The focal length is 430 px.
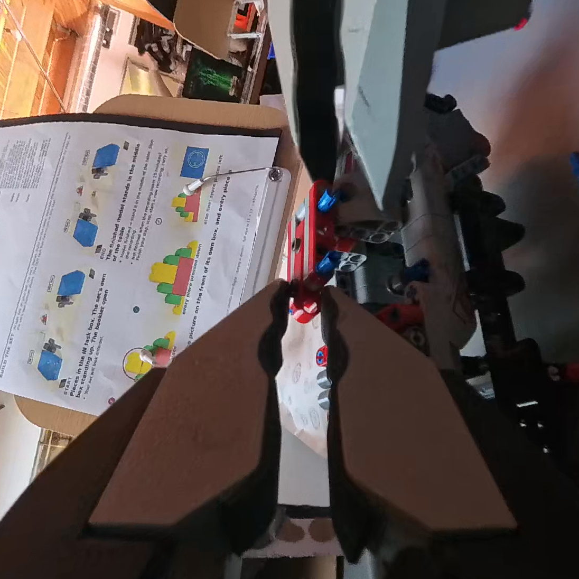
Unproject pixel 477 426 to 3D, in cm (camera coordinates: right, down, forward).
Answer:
(3.6, 2.7, 7.7)

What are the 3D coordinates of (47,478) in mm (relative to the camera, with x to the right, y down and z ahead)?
(-40, 32, 69)

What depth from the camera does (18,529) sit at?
2.44 inches

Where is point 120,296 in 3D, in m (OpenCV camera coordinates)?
(-0.160, 0.011, 0.410)

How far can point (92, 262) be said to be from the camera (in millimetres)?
426

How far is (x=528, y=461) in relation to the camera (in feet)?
0.229

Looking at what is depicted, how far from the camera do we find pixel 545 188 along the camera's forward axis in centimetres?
17.8

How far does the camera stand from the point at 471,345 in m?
0.186

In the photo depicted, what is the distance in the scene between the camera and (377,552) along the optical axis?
6.8 cm

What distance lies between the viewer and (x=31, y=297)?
0.435m

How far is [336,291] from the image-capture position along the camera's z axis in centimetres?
12.5

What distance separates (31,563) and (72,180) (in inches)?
18.13

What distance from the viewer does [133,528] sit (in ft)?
0.202
